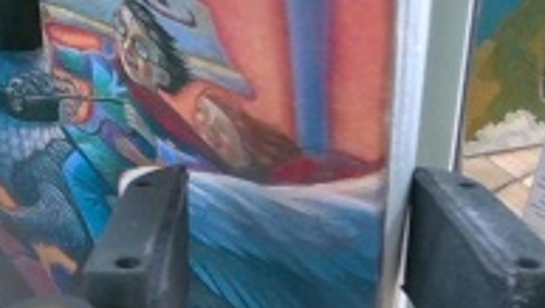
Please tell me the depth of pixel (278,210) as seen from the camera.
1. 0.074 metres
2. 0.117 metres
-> 2
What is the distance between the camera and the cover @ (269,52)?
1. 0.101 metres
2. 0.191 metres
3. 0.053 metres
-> 1
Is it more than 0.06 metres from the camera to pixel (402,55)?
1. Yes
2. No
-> 1
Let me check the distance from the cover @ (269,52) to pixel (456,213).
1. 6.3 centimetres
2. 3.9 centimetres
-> 2
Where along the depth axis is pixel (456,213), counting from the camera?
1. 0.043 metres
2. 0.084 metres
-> 2
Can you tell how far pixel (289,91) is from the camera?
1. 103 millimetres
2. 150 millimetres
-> 1
